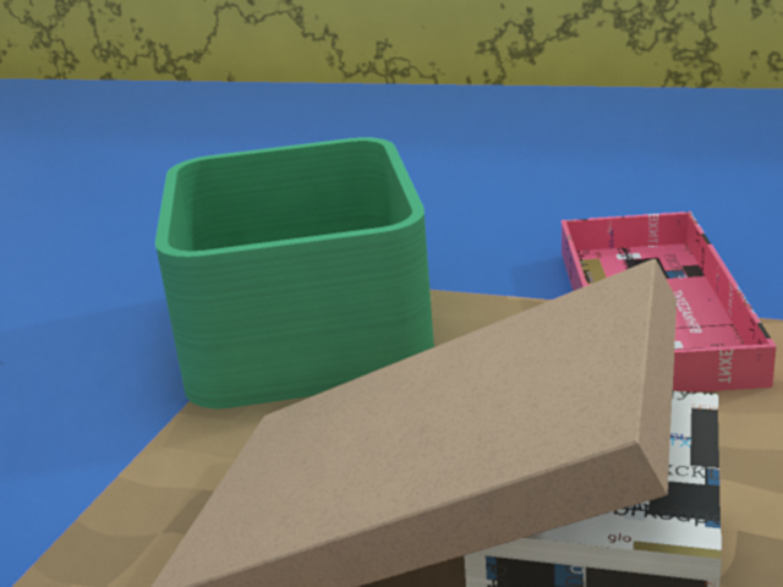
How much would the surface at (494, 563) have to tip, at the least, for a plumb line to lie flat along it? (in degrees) 0
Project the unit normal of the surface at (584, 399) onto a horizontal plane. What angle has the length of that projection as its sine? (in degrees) 27
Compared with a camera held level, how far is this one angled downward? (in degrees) 26
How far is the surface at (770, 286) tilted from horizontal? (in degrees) 0
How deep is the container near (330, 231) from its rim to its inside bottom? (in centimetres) 5.3
